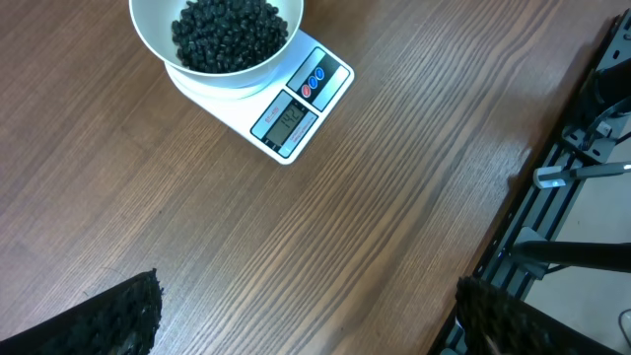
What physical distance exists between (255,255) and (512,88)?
411 mm

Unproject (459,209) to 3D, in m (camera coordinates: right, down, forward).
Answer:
(0.182, 0.039, 0.406)

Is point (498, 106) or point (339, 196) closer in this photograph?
point (339, 196)

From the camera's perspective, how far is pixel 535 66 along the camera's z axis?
17.80 inches

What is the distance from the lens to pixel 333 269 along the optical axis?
37.8 centimetres

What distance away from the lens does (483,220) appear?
1.335 feet

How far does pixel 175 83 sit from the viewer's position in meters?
0.380

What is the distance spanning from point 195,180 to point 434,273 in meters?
0.309

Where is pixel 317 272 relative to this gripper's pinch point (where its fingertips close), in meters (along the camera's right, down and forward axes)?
(0.003, 0.077, 0.281)

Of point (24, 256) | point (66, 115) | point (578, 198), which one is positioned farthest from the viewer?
point (578, 198)

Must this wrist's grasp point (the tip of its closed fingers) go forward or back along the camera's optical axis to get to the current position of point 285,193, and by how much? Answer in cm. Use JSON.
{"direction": "forward", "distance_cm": 29.2}

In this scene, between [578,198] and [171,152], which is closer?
[171,152]

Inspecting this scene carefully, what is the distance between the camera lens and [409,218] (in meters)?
0.397

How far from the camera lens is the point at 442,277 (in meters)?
0.390

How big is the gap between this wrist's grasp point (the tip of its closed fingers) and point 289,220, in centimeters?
28.9

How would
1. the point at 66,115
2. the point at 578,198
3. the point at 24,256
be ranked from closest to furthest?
the point at 24,256
the point at 66,115
the point at 578,198

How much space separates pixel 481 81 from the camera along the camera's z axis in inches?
17.29

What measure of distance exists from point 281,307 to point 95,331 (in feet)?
1.045

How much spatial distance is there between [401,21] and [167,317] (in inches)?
18.77

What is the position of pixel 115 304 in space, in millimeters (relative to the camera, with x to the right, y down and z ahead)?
(-48, 30, 75)

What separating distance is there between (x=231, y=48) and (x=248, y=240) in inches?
8.53

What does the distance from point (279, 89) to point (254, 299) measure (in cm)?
24.7

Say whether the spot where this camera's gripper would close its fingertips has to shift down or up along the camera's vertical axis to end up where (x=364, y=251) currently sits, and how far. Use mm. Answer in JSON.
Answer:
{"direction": "down", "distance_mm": 54}

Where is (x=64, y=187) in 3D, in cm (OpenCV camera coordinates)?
(-29.0, 1.1, 36.4)

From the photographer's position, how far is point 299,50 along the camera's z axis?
395 millimetres

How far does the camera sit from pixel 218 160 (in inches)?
15.19

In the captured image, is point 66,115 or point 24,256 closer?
point 24,256
